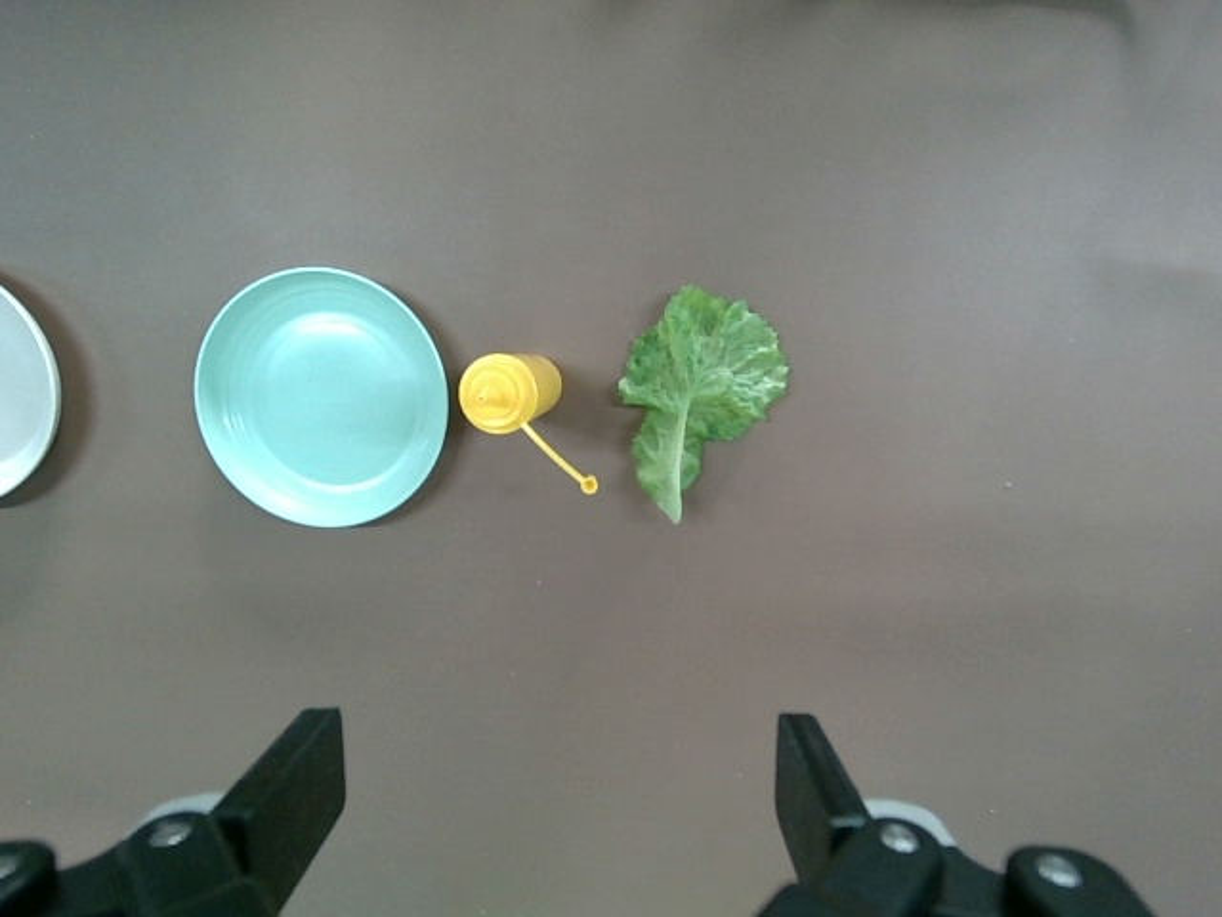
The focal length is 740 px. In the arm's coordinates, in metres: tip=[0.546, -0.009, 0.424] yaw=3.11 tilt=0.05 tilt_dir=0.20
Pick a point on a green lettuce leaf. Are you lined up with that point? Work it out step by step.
Green lettuce leaf: at (707, 373)
Spot straight below the gripper: (623, 468)
Error right in the image ≈ 0.064 m
Error up in the image ≈ 0.074 m
Image right, in the arm's axes = (cos(yaw), sin(yaw)) = (cos(3.11), sin(3.11)) = (-1.000, 0.032)
Image up, in the arm's axes = (-sin(yaw), cos(yaw)) = (-0.032, -1.000)
Move = error right * image right + error up * image up = 0.064 * (-1.000, 0.032) + 0.074 * (-0.032, -1.000) = (-0.066, -0.072) m
Target = tip + move = (0.546, -0.009) + (-0.066, -0.072) = (0.480, -0.081) m
Length of the move = sqrt((-0.066)^2 + (-0.072)^2) = 0.098 m
Lined up (within 0.02 m)? 0.098 >= 0.02, so no
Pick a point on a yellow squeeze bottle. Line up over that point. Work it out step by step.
Yellow squeeze bottle: at (506, 390)
Spot straight below the gripper: (623, 468)
Error right in the image ≈ -0.063 m
Error up in the image ≈ 0.066 m
Image right, in the arm's axes = (cos(yaw), sin(yaw)) = (cos(3.11), sin(3.11)) = (-1.000, 0.032)
Image up, in the arm's axes = (-sin(yaw), cos(yaw)) = (-0.032, -1.000)
Move = error right * image right + error up * image up = -0.063 * (-1.000, 0.032) + 0.066 * (-0.032, -1.000) = (0.061, -0.068) m
Target = tip + move = (0.546, -0.009) + (0.061, -0.068) = (0.607, -0.077) m
Length of the move = sqrt(0.061^2 + (-0.068)^2) = 0.091 m
Already lined up (within 0.02 m)? 0.091 >= 0.02, so no
